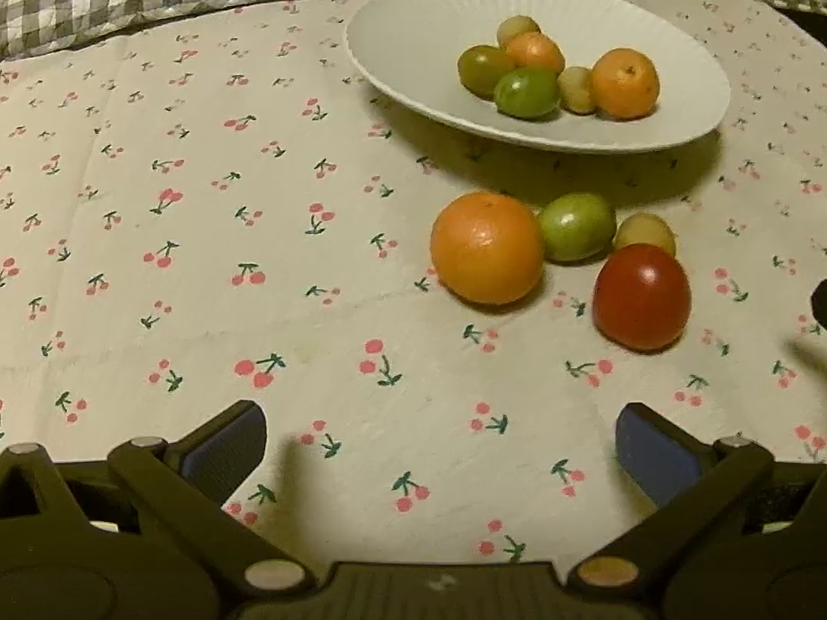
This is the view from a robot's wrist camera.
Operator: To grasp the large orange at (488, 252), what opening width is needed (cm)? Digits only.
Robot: 3.9
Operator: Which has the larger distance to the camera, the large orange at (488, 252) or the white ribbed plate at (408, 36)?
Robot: white ribbed plate
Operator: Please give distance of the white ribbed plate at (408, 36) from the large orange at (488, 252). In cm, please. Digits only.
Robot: 17.8
